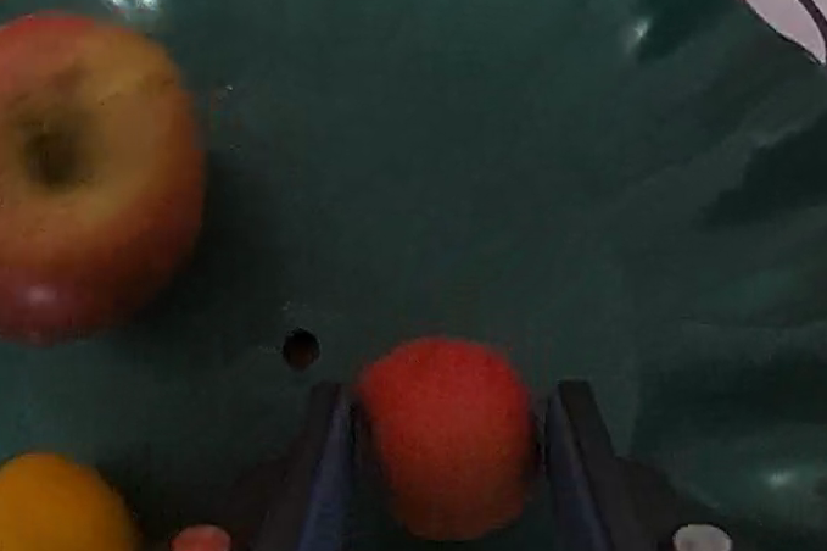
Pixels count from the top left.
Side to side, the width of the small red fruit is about 2.6 centimetres.
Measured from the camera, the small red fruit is 11.3 centimetres away.
